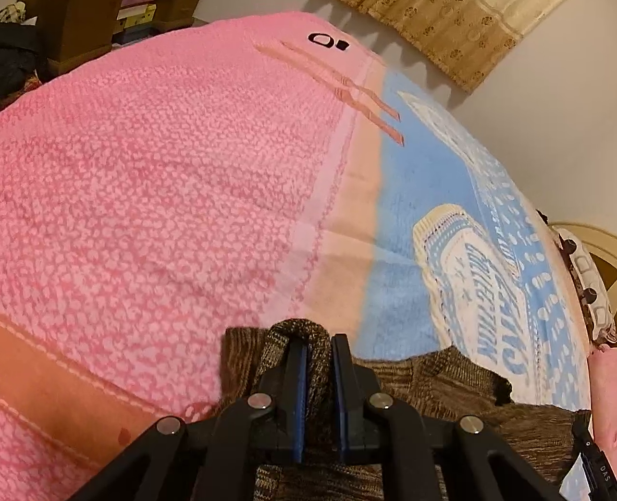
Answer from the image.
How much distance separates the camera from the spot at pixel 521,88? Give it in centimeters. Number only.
129.5
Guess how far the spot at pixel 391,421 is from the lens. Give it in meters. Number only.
0.065
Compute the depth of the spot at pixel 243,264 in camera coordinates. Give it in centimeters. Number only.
15.5
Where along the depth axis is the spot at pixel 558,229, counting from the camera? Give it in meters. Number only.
1.030
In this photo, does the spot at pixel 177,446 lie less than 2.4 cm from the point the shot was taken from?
no
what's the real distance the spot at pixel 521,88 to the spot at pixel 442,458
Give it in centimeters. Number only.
211.0
